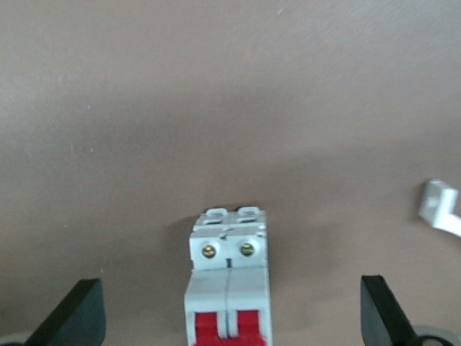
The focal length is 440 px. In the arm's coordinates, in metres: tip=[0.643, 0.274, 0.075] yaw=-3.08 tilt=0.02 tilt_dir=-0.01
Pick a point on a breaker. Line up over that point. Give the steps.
Breaker: at (227, 311)
Spot straight below the gripper: (239, 244)
Offset right in the image: about -0.004 m
Offset up in the image: about -0.020 m
Image right, in the arm's axes = (cos(yaw), sin(yaw)) = (cos(-3.08), sin(-3.08)) = (-0.998, -0.062)
Image up, in the arm's axes = (-sin(yaw), cos(yaw)) = (0.062, -0.998)
Move = offset right * image right + offset up * image up = -0.004 * (-0.998, -0.062) + (-0.020) * (0.062, -0.998) = (0.003, 0.020) m
Goal = tip + move = (0.643, 0.274) + (0.003, 0.020) = (0.646, 0.294) m
Length of the move = sqrt(0.003^2 + 0.020^2) = 0.02022 m
Lined up already (within 0.02 m)? 0.02022 >= 0.02, so no
